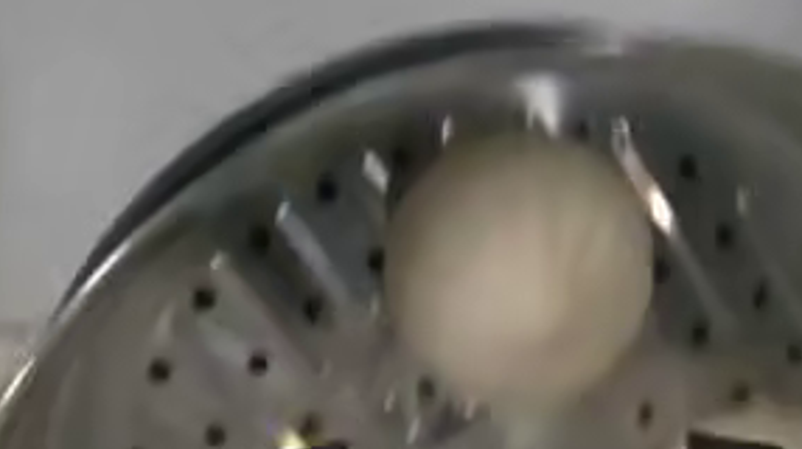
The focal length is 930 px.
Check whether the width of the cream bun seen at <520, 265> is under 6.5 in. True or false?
true
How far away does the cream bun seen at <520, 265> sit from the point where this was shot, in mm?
It's roughly 227 mm from the lens.
